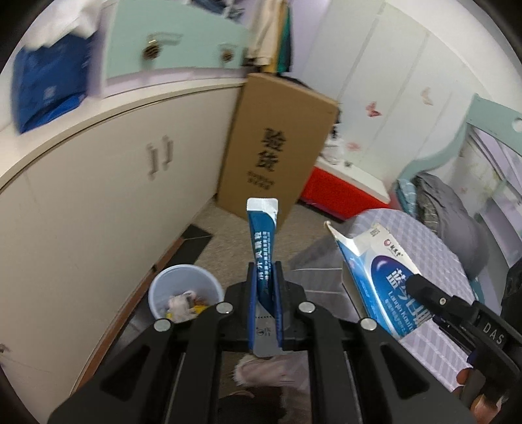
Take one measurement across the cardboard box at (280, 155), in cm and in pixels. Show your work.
Real span: about 44.8 cm
Opposite edges: (229, 132), (312, 170)
Span in the image = sqrt((312 - 229)^2 + (170 - 132)^2) = 91 px
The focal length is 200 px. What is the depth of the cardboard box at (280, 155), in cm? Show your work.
Depth = focal length * real span / span in the image = 200 * 44.8 / 91 = 98.5 cm
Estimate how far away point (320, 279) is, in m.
0.29
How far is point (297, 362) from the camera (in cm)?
22.5
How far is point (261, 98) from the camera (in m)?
0.78
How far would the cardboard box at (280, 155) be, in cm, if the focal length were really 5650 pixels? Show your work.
Depth = focal length * real span / span in the image = 5650 * 44.8 / 91 = 2781.5 cm
